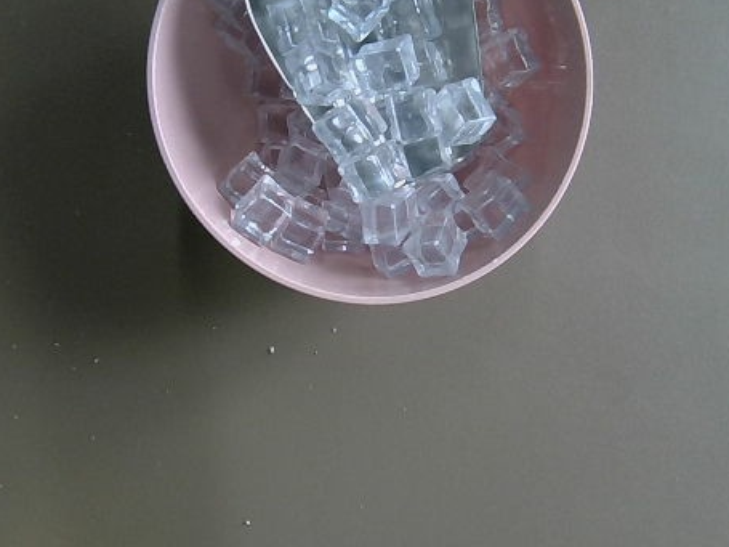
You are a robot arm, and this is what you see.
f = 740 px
If I'm looking through this camera, how far away is the spot at pixel (221,380) in centimetres? Reply in plain English.
The spot at pixel (221,380) is at a depth of 42.2 centimetres.

Measured from the camera, is the spot at pixel (662,149) farther than the spot at pixel (537,0)?
Yes.

Any idea how far the spot at pixel (726,323) is from the spot at pixel (662,149) in centimetres? Reply in plain English.
A straight line from the spot at pixel (726,323) to the spot at pixel (662,149) would be 11.0 centimetres long.

From where this photo was taken, how far away is the spot at pixel (36,2) in centimetres? Reply in plain English.
The distance from the camera to the spot at pixel (36,2) is 41.3 centimetres.

What's the as-the-crow-flies distance from the spot at pixel (537,303) to the spot at pixel (537,0) in centimetres? Reply in plain English.
Between the spot at pixel (537,303) and the spot at pixel (537,0), the distance is 16.9 centimetres.

Distance of the spot at pixel (221,380) relative to the spot at pixel (36,2) in centimetres? Reply in plain English.
The spot at pixel (221,380) lies at a distance from the spot at pixel (36,2) of about 23.5 centimetres.

